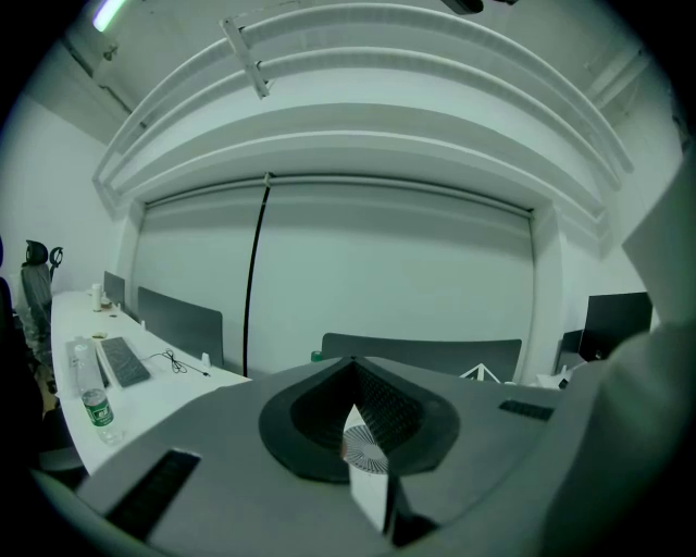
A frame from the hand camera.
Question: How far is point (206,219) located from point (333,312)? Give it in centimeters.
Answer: 111.0cm

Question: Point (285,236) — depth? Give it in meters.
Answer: 0.847m

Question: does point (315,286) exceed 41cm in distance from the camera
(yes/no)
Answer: yes

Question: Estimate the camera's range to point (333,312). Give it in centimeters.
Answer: 79.2cm

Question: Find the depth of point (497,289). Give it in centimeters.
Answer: 73.7cm

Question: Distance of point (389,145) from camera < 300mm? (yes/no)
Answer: no

